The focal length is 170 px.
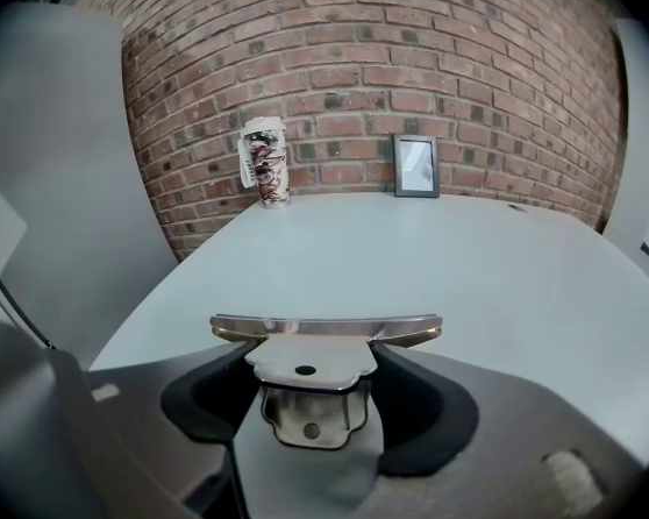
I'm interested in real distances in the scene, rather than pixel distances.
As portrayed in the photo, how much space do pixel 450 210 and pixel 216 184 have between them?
59.5 cm

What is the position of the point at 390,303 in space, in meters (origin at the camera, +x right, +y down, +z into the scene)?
(0.055, 0.037, 0.142)

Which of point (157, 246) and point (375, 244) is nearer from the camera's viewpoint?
point (375, 244)

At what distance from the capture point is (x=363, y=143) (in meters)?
0.369

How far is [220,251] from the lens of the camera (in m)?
0.228

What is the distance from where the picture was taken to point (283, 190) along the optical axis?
0.348 m

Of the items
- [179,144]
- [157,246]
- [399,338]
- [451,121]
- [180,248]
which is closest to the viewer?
[399,338]

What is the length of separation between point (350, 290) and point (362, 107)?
16.07 inches

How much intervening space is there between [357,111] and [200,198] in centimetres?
50.5

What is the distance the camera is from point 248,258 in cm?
20.9

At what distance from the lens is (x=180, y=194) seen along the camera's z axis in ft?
1.490

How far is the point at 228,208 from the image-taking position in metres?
0.481

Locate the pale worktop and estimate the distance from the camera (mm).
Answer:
[432,258], 189 mm

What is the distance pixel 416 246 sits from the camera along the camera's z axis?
0.694 feet

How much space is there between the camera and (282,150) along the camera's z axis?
1.009 ft

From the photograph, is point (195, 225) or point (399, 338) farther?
point (195, 225)

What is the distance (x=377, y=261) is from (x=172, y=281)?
25.1 cm

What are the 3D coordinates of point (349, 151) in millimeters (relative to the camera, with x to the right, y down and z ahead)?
(62, -256, 382)
